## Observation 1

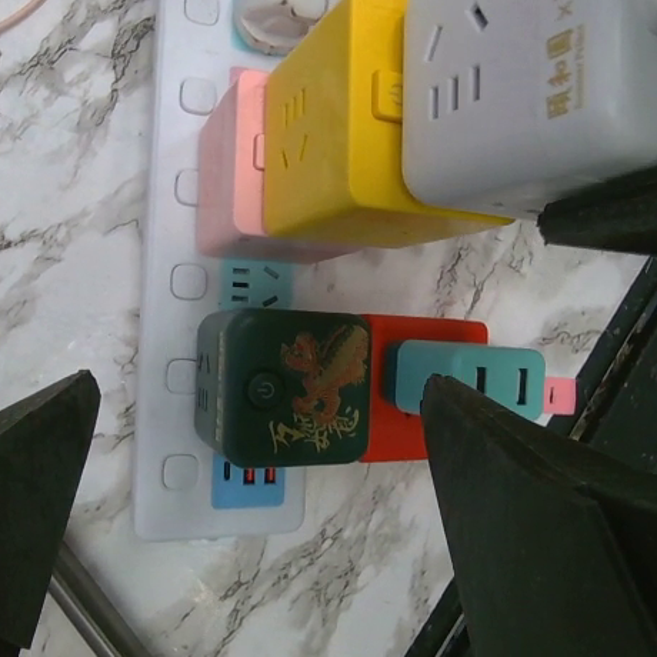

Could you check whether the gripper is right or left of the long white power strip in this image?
right

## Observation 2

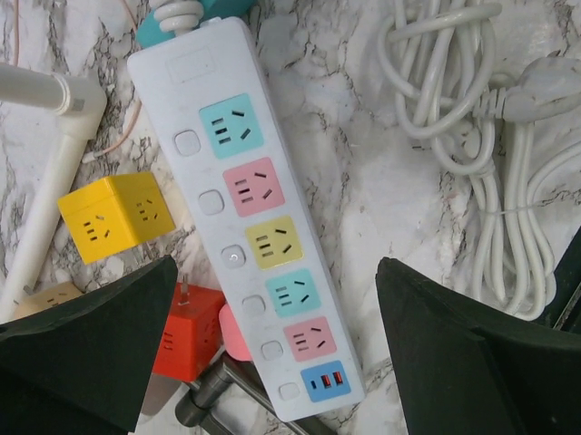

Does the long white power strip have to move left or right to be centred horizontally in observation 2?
right

